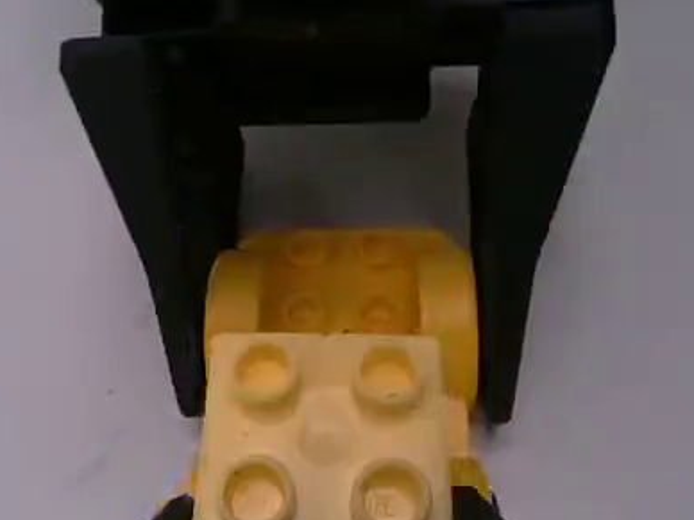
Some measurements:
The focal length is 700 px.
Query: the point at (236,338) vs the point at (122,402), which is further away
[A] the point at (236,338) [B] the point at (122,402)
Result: [B]
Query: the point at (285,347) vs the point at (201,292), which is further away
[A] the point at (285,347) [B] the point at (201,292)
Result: [B]
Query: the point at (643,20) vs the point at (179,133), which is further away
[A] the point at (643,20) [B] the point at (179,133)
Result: [A]
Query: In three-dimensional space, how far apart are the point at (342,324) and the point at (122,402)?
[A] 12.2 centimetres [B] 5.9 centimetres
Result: [B]
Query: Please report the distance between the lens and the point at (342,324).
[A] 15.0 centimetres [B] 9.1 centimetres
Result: [A]
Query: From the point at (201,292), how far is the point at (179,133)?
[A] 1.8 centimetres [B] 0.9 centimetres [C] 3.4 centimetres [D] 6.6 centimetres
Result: [C]
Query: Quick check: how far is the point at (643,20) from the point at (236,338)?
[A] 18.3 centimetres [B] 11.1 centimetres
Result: [A]
